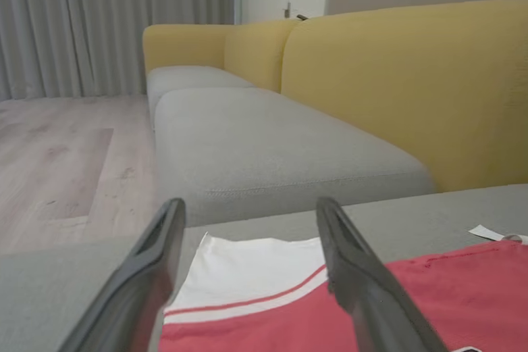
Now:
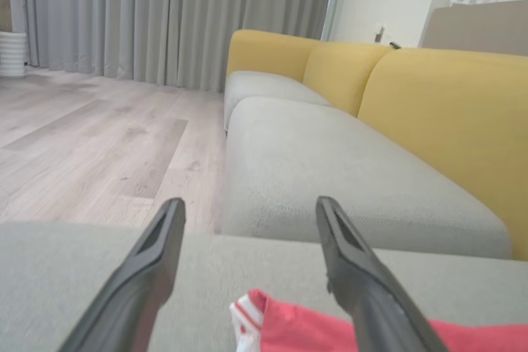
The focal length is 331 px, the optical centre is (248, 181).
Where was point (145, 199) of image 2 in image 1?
[78, 218]
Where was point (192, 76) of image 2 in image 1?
[110, 81]
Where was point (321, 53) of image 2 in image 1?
[235, 36]
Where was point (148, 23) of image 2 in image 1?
[50, 34]
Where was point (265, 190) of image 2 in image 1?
[191, 179]
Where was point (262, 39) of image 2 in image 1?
[175, 32]
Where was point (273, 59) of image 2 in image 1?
[189, 50]
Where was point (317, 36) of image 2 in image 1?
[230, 21]
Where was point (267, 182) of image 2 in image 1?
[193, 170]
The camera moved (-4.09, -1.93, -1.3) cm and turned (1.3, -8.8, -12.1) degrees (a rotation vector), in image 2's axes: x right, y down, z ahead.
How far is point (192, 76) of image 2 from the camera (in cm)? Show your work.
In image 1: (110, 81)
Lens distortion: small
Corrected for the turn = (110, 81) rotated by (-1.3, 8.8, 12.1) degrees = (188, 73)
Shift in x = 188 - 192 = -4 px, too small to triangulate
Depth by eye ≈ 350.1 cm
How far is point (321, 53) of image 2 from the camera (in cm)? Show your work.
In image 1: (235, 36)
Lens distortion: small
Corrected for the turn = (235, 36) rotated by (-1.3, 8.8, 12.1) degrees = (316, 49)
Shift in x = 316 - 321 = -5 px, too small to triangulate
Depth by eye ≈ 233.0 cm
